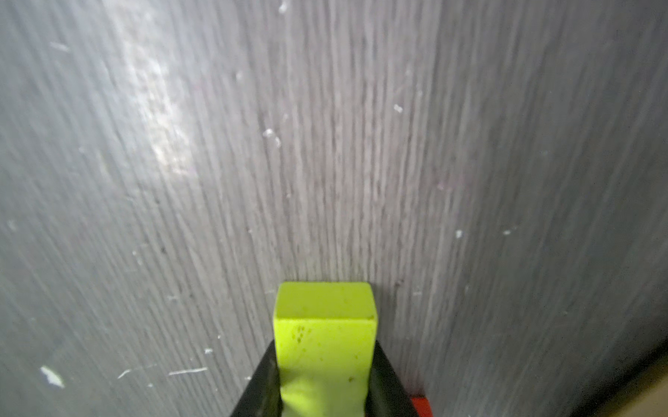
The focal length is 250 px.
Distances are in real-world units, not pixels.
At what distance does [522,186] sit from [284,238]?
68 millimetres

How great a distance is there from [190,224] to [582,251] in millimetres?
119

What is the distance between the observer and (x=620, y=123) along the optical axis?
0.209 feet

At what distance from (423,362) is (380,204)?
68mm

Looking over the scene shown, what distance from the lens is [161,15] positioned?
0.052 m

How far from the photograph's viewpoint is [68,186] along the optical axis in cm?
6.6

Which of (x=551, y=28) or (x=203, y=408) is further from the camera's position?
(x=203, y=408)

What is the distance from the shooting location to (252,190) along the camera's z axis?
68 mm

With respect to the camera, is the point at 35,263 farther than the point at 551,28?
Yes

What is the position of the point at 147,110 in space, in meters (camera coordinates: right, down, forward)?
(-0.045, -0.022, 0.059)

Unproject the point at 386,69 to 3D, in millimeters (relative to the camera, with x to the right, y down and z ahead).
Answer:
(12, -29, 57)

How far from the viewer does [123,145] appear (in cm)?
6.2

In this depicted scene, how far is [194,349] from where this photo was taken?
9.4cm

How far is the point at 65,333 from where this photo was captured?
3.50 inches

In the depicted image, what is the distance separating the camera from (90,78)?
0.056 meters

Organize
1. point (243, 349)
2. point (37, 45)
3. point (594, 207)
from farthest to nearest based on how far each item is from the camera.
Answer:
point (243, 349), point (594, 207), point (37, 45)

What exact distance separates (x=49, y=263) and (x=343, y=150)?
0.321ft

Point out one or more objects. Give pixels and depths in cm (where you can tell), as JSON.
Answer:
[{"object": "red block", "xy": [421, 408]}, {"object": "lime green block", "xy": [326, 322], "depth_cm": 6.8}]
